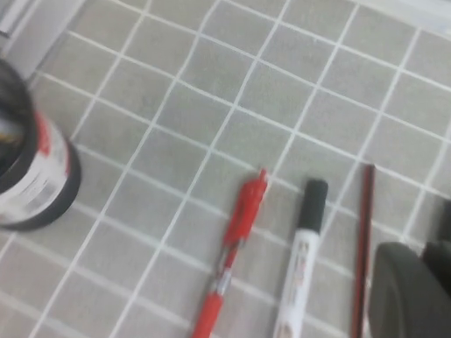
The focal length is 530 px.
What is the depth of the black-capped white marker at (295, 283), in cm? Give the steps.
Actual span ≈ 1.6 cm
Edges: (284, 282), (309, 286)
Span in pixels = √((309 − 284)² + (286 − 282)²) = 25 px
Depth = focal length × actual span / span in pixels = 530 × 1.6 / 25 = 33.9 cm
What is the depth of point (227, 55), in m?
0.400
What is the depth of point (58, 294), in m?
0.361
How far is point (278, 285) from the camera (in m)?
0.354
